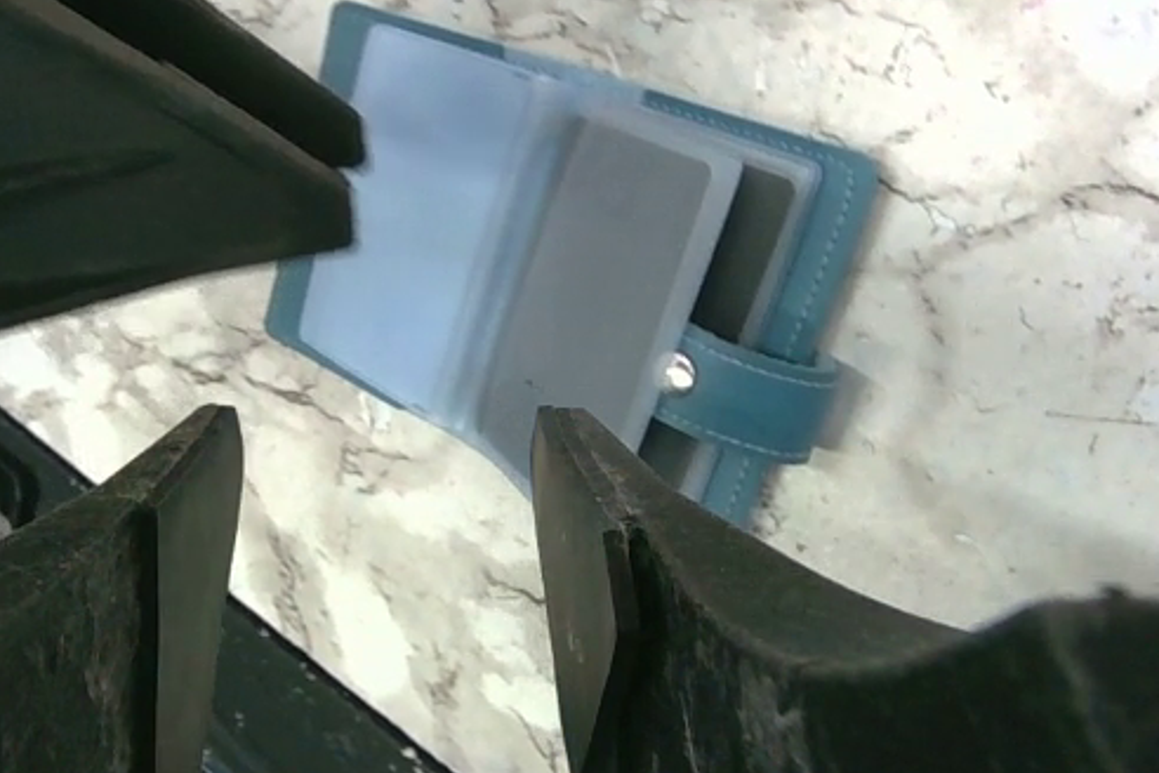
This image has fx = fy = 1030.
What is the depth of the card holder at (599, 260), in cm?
25.1
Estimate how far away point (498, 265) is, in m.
0.255
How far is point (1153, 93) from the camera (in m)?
0.179
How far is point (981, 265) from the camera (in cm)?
19.8
